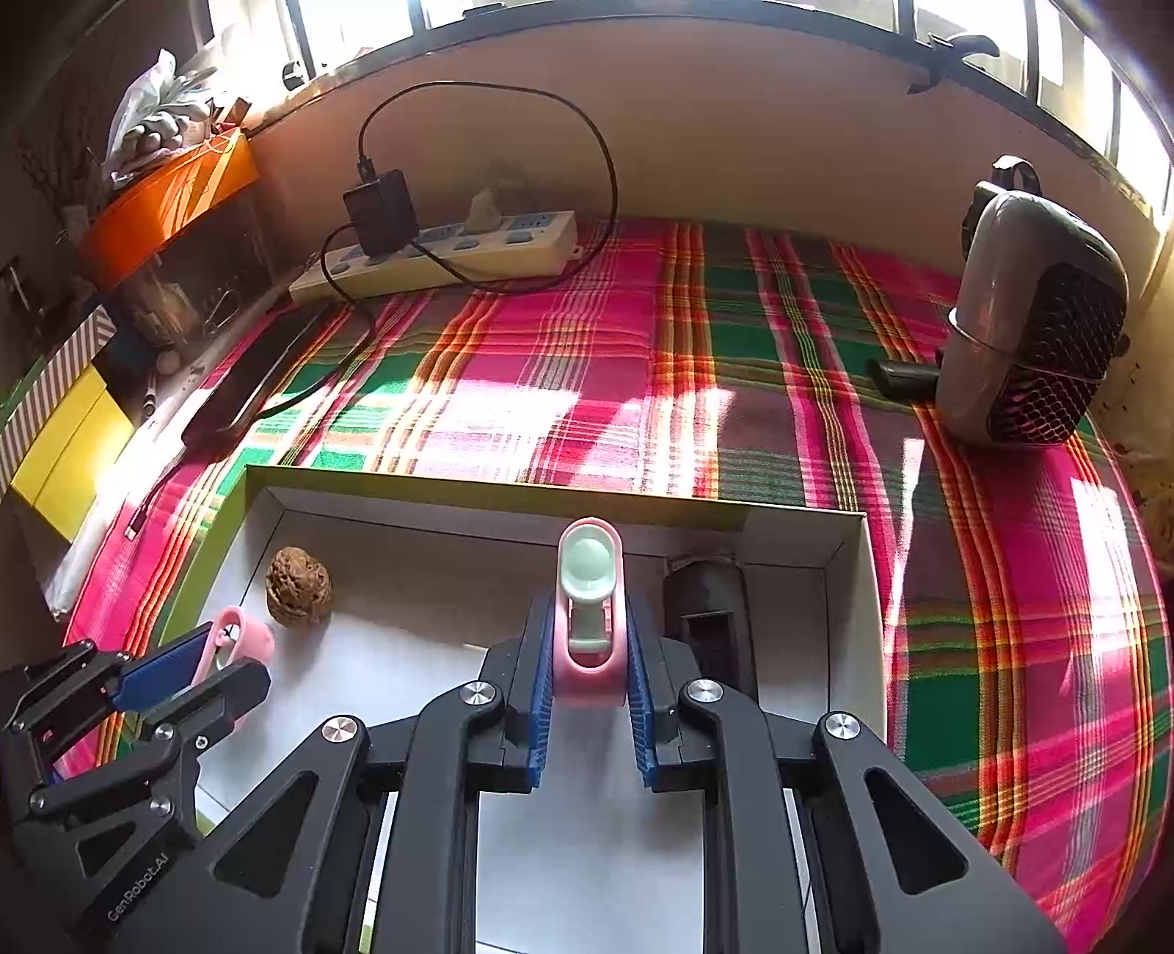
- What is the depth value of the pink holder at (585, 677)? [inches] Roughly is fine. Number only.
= 4
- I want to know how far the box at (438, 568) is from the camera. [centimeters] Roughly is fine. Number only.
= 16
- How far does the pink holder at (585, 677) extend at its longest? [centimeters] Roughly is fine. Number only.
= 5
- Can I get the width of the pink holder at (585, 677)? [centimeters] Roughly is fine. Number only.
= 2
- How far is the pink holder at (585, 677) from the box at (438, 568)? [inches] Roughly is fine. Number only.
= 3
